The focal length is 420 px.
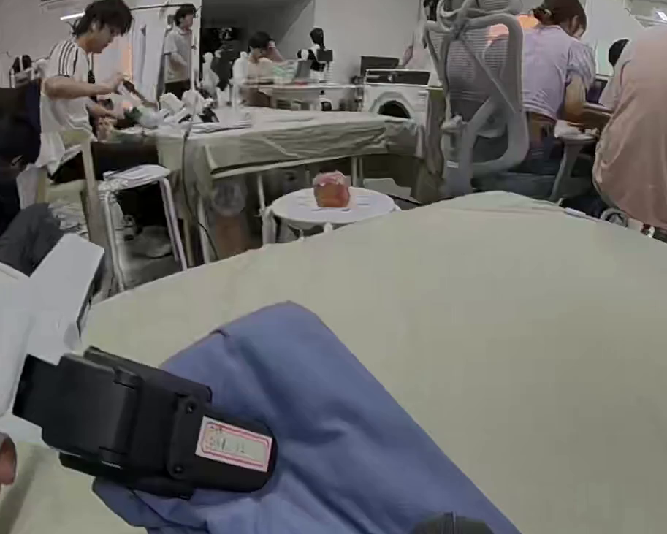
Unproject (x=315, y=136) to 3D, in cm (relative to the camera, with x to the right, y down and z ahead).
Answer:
(-9.1, -51.8, 164.1)

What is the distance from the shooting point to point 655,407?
290 millimetres

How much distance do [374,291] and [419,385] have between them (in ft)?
0.638

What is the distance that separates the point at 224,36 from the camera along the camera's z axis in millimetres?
4488

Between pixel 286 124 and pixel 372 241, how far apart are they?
1120mm

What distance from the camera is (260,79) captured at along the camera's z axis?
3.260 m

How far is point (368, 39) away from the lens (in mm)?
6363

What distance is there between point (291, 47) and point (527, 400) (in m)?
6.531

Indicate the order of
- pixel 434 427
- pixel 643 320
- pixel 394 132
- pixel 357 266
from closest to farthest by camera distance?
pixel 434 427, pixel 643 320, pixel 357 266, pixel 394 132

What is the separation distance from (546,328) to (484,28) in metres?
1.149

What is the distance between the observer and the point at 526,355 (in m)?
0.388

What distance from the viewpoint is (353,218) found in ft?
3.036

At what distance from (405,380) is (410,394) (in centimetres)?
2.0

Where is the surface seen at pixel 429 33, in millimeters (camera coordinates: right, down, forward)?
(293, -876, 1383)

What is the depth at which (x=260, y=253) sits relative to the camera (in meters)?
0.673

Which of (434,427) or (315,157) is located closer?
(434,427)

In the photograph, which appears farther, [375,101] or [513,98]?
[375,101]

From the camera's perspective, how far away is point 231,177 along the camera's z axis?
1514mm

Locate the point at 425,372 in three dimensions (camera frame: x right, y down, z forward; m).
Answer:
(0.085, 0.100, 0.376)

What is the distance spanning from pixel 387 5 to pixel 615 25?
3.752 meters

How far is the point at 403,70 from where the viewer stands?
7.693 ft

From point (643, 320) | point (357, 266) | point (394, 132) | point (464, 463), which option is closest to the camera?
point (464, 463)
